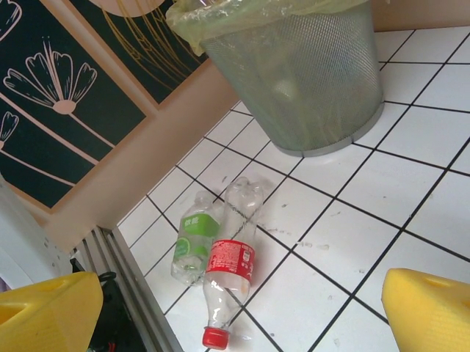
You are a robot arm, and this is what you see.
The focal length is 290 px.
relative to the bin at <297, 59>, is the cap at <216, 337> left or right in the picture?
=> left
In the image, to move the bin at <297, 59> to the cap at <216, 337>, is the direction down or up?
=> down
